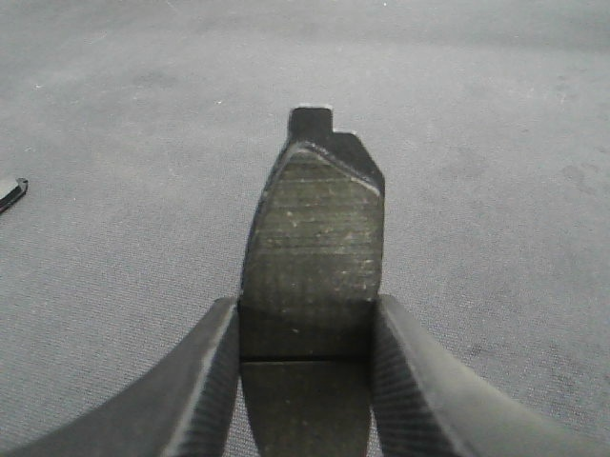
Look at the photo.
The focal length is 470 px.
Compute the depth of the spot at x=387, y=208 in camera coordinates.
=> It's roughly 0.454 meters from the lens.
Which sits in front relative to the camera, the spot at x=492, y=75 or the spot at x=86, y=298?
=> The spot at x=86, y=298, I think.
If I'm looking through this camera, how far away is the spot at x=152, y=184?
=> Close to 0.501 meters.
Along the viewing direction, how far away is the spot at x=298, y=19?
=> The depth is 0.829 meters.
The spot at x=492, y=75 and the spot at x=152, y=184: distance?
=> 0.465 meters or so.
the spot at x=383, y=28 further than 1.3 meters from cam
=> No.
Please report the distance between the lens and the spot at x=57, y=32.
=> Somewhere near 0.841 meters.
